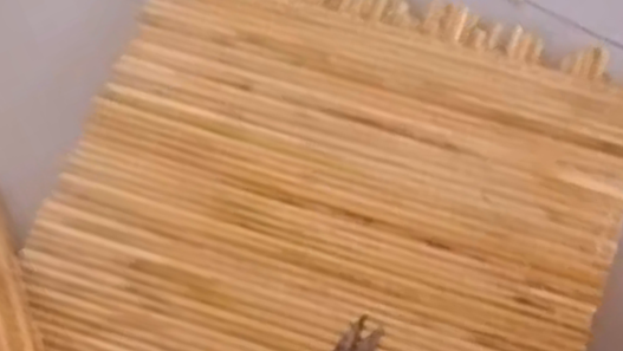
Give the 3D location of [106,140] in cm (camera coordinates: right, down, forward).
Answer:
(-16.9, -2.9, 78.0)

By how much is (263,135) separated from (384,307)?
0.18 meters

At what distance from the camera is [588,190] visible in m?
0.74

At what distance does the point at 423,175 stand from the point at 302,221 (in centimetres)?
10.7

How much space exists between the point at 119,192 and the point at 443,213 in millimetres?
264

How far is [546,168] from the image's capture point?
749 millimetres

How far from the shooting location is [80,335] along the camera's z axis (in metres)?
0.73

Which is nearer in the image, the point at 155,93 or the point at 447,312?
the point at 447,312

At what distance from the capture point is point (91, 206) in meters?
0.76

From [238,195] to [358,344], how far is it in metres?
0.16

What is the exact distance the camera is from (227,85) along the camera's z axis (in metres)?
0.80

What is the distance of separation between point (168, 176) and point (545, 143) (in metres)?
0.31

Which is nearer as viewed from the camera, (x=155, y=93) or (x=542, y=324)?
(x=542, y=324)

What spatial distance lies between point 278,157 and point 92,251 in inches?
6.59

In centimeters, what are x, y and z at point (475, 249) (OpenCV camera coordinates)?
(13.2, 6.0, 73.6)

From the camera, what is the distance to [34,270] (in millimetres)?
739

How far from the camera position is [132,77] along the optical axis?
80.9 centimetres

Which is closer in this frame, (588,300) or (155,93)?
(588,300)

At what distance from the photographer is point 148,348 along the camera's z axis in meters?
0.73

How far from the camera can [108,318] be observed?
73.4cm

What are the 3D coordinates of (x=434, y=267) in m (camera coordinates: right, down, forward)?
(0.098, 0.073, 0.734)
